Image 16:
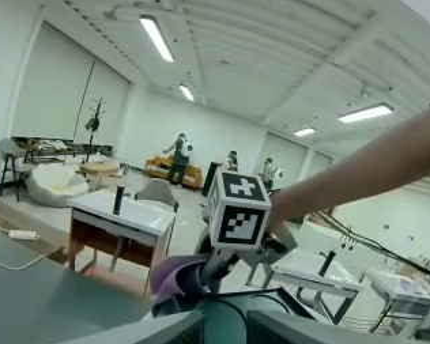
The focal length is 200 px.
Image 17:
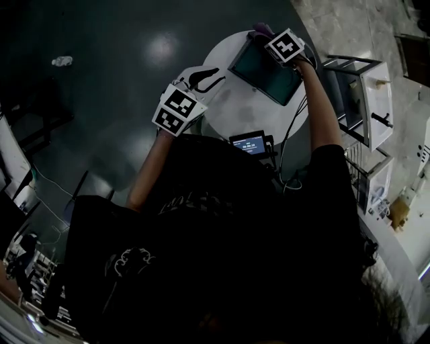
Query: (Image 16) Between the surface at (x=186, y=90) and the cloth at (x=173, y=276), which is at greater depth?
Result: surface at (x=186, y=90)
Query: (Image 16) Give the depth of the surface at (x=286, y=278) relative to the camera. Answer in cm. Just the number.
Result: 105
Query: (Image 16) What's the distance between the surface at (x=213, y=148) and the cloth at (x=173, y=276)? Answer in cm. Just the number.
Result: 505
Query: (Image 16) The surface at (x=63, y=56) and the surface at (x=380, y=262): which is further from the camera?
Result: surface at (x=380, y=262)
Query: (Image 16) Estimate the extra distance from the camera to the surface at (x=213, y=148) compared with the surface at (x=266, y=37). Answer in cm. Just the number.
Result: 285
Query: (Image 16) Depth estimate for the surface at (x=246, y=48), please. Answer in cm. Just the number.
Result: 289
